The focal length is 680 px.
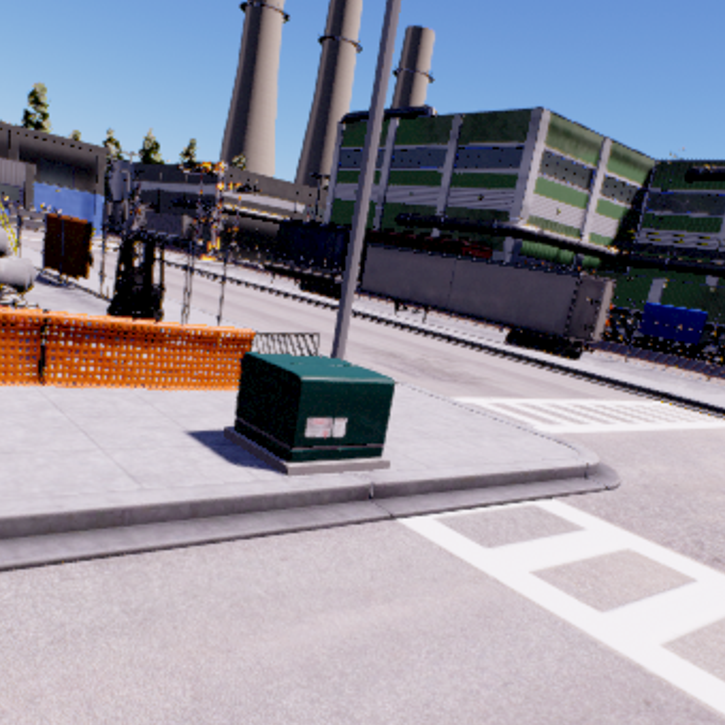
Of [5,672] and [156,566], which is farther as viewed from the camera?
[156,566]

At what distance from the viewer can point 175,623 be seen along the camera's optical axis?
15.1 ft

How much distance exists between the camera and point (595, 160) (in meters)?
56.1

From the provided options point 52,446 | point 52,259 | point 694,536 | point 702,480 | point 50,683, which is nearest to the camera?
point 50,683

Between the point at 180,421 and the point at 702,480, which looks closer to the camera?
the point at 180,421

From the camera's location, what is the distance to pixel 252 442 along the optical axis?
8.05m

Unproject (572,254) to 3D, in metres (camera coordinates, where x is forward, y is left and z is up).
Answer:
(56.96, -17.14, 8.43)

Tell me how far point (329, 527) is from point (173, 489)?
1.59m

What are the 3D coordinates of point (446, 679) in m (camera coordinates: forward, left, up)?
(4.46, -0.58, -2.19)

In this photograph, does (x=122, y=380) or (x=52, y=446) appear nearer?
(x=52, y=446)

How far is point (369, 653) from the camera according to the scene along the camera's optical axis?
4.62 m

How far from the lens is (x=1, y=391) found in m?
8.88

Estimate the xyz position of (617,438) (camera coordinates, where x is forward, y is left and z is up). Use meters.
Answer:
(14.36, -5.42, -1.67)

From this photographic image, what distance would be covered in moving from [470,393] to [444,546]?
10339 millimetres

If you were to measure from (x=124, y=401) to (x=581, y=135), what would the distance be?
2051 inches

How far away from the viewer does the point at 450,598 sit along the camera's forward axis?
5686 mm

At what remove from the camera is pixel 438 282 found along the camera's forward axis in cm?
3624

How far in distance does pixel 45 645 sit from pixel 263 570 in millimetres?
1896

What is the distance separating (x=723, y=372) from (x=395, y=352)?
22.0 meters

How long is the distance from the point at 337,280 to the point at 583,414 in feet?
93.7

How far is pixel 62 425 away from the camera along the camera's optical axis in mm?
7869

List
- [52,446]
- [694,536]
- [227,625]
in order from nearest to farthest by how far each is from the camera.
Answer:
[227,625] < [52,446] < [694,536]

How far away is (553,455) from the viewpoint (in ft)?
34.7
